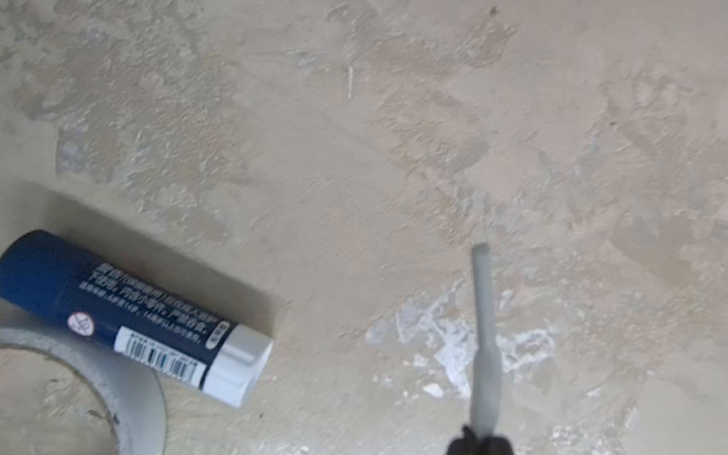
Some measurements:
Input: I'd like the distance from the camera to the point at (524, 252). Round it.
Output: approx. 0.22 m
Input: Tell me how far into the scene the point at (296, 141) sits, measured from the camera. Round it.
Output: approx. 0.23 m
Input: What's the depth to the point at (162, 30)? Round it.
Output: approx. 0.23 m
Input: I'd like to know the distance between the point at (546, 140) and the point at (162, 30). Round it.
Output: approx. 0.16 m
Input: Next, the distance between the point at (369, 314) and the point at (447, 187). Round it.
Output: approx. 0.06 m
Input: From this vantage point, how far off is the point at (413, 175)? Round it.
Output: approx. 0.22 m
